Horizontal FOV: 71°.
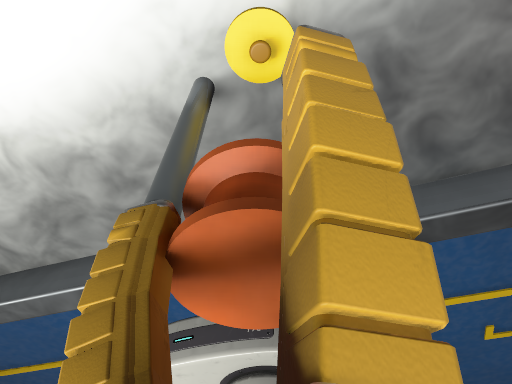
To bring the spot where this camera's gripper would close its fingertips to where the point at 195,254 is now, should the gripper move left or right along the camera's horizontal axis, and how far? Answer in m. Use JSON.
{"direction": "left", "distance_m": 0.026}

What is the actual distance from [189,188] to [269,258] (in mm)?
51

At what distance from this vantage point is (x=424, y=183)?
15.29 inches

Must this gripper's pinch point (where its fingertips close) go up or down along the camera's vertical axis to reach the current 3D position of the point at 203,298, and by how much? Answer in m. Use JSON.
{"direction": "down", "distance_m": 0.042}

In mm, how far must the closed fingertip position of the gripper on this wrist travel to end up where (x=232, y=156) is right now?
21

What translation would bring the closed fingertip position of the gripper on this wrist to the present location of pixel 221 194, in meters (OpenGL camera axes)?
(-0.019, -0.001, -0.001)

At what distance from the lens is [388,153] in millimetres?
62

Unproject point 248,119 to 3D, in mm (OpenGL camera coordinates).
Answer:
(-7, 71, -349)

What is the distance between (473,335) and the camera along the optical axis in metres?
2.09

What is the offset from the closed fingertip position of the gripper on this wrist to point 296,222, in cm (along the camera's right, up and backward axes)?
(0.1, -0.5, 8.2)

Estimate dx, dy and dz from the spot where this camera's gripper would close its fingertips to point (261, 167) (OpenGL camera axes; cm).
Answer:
(-0.3, 1.0, -0.5)

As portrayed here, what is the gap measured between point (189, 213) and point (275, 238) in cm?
5.8

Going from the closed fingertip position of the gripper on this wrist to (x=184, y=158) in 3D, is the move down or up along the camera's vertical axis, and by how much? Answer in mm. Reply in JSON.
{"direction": "up", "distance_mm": 20}

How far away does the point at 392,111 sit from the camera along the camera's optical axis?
0.34 meters

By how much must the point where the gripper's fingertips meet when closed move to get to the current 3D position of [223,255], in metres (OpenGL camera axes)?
(-0.017, -0.022, 0.015)

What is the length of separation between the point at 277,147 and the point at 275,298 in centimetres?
6.0

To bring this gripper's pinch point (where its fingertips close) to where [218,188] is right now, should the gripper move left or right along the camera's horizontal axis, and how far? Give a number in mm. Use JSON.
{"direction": "left", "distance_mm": 21}

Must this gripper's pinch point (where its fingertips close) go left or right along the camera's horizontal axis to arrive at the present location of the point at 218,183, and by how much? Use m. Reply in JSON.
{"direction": "left", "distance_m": 0.021}

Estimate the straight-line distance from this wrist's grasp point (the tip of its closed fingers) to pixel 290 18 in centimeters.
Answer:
21.1

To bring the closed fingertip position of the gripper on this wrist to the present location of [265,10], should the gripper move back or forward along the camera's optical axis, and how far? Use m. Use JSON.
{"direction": "forward", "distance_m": 0.143}
